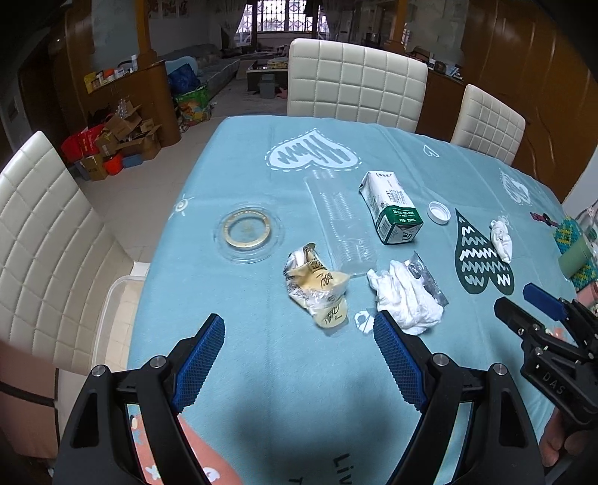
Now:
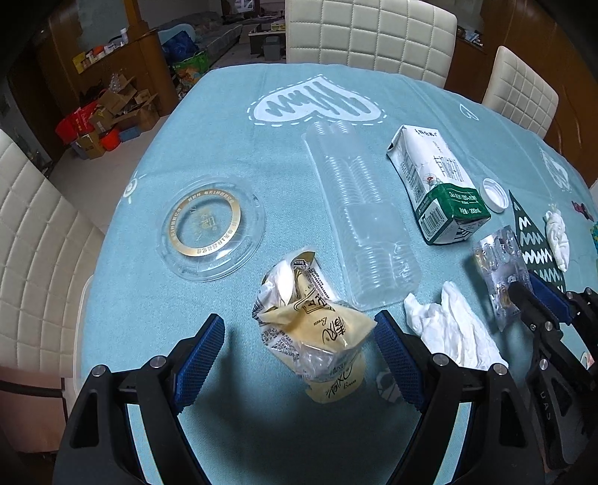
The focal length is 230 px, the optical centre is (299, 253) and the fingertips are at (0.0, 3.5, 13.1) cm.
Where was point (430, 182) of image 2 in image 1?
[382, 205]
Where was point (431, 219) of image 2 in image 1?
[383, 227]
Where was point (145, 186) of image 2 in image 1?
[194, 205]
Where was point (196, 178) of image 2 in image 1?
[237, 203]
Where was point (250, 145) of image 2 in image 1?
[270, 184]
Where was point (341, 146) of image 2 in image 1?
[329, 185]
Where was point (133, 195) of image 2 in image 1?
[185, 210]
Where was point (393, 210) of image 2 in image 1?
[359, 222]
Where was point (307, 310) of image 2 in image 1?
[312, 269]
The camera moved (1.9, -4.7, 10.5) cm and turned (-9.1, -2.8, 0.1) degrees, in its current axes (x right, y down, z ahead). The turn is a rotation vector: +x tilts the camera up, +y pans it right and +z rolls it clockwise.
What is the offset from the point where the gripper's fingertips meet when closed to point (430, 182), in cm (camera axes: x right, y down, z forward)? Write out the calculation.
Same point in image 1: (382, 205)
Lens distortion: too large to triangulate
Depth by eye ~ 13.8 cm
Right of the camera ~ 9.3 cm
Down from the camera ~ -5.1 cm
From the fingertips = (right, down, depth) - fingertips = (9.3, -5.1, 13.8) - (0.0, 3.5, 13.1) = (9.3, -8.6, 0.7) cm
If I closed now, would that point be between the fingertips? no
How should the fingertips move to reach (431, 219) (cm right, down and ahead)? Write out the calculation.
Same point in image 1: (383, 227)
Lens distortion: too large to triangulate
Depth by eye ~ 14.2 cm
Right of the camera ~ 9.3 cm
Down from the camera ~ -2.4 cm
From the fingertips = (right, down, depth) - fingertips = (9.3, -2.4, 14.2) - (0.0, 3.5, 13.1) = (9.3, -5.9, 1.1) cm
If I closed now, would that point be between the fingertips? no
